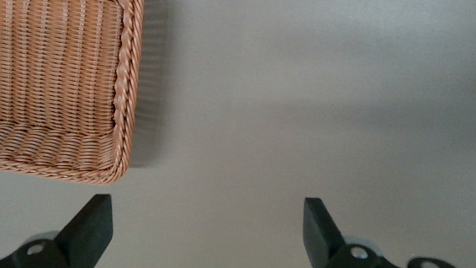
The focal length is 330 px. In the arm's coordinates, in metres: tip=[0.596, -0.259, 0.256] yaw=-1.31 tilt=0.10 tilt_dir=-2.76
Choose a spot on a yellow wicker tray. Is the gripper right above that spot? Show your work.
Yellow wicker tray: pixel (50, 20)
Spot straight below the gripper: (218, 102)
Error right in the image ≈ -0.199 m
Error up in the image ≈ 0.107 m
Image right, in the arm's axes = (cos(yaw), sin(yaw)) = (cos(-1.31), sin(-1.31)) = (0.258, -0.966)
Image up, in the arm's axes = (-sin(yaw), cos(yaw)) = (0.966, 0.258)
Move = error right · image right + error up · image up = -0.199 · (0.258, -0.966) + 0.107 · (0.966, 0.258) = (0.052, 0.220) m
Goal = tip + move = (0.596, -0.259) + (0.052, 0.220) = (0.648, -0.039) m
Distance to move = √(0.052² + 0.220²) = 0.226 m
Lined up (within 0.02 m)? 0.226 ≥ 0.02, so no
